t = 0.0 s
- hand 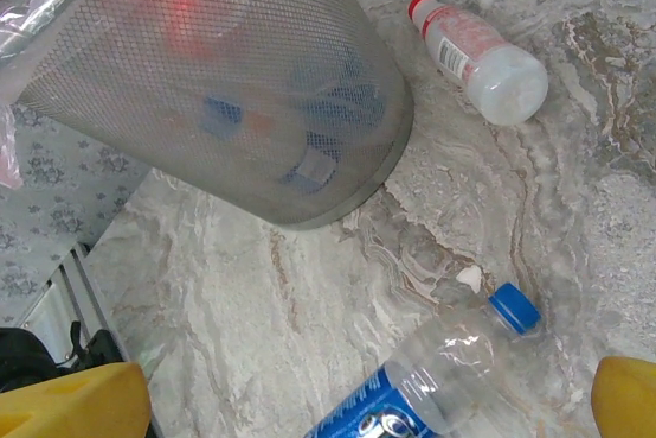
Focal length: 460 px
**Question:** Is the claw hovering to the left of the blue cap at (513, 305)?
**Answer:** yes

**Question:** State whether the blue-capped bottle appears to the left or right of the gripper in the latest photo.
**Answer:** right

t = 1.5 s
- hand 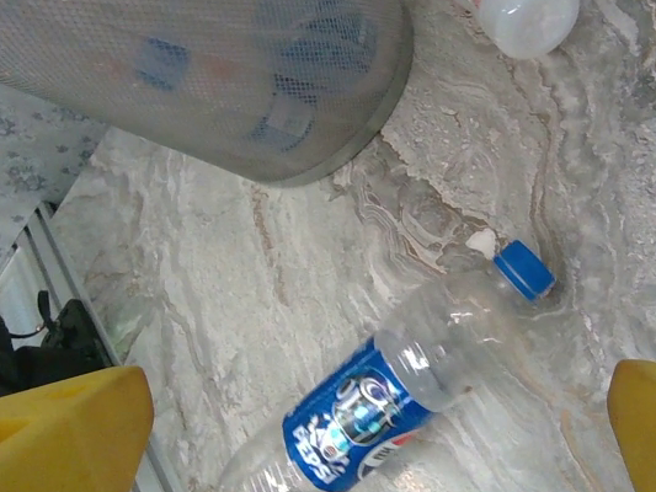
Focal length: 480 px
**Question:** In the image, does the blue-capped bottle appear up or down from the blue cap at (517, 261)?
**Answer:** down

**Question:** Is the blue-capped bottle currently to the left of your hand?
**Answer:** no

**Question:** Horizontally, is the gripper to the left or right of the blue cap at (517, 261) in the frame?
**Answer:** left

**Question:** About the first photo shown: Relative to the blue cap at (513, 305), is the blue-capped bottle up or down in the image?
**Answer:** down

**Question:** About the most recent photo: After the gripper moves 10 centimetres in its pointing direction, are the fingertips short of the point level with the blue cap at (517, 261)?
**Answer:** yes

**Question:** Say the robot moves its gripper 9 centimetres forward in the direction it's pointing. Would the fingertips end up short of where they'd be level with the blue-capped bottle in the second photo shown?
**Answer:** yes

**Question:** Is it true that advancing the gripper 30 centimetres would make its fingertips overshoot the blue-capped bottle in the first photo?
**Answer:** yes

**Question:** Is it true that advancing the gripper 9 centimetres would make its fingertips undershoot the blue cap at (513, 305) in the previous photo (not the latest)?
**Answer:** yes

